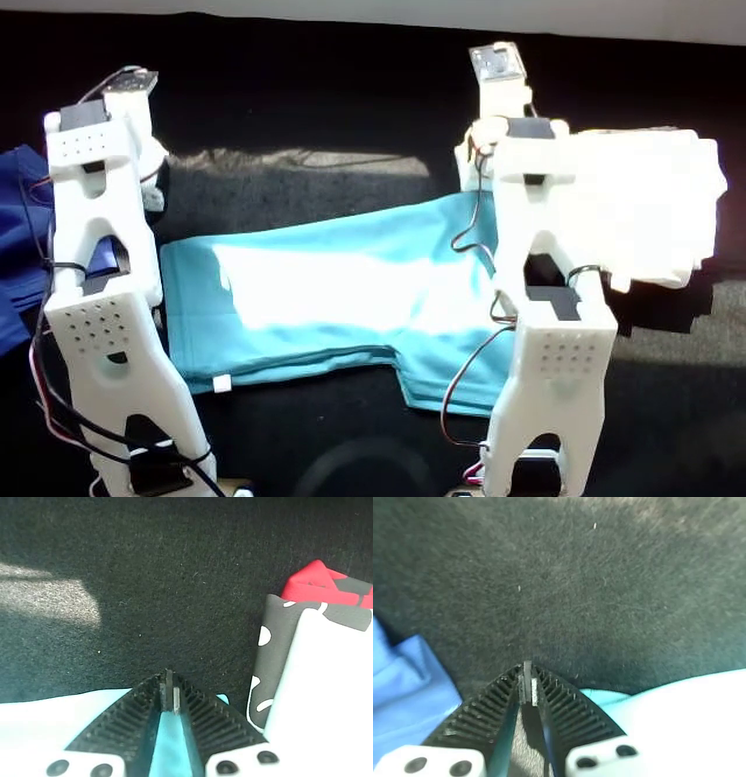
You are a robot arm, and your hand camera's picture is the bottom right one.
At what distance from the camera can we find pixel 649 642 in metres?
0.13

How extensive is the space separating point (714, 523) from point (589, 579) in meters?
0.06

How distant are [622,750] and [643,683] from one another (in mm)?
69

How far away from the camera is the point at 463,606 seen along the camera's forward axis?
124 mm

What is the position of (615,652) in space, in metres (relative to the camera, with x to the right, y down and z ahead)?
(0.032, 0.010, 0.135)

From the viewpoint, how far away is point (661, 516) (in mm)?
108

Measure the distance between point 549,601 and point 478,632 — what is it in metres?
0.04

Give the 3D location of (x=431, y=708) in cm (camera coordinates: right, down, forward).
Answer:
(-6.5, 4.0, 14.2)

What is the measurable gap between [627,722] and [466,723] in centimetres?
8.6

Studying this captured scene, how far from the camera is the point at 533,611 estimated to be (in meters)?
0.13

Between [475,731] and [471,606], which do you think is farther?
[471,606]

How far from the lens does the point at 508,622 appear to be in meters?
0.13

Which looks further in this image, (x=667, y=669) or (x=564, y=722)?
(x=667, y=669)

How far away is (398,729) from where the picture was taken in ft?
0.48

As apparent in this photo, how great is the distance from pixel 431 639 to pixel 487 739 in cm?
6.8

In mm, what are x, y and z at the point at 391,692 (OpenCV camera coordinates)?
(-81, 30, 134)

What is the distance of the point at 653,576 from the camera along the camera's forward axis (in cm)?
11.9

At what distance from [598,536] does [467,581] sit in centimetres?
6.0

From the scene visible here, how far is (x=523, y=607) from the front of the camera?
0.409 feet

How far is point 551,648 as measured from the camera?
0.440ft

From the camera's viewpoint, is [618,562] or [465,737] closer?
[465,737]
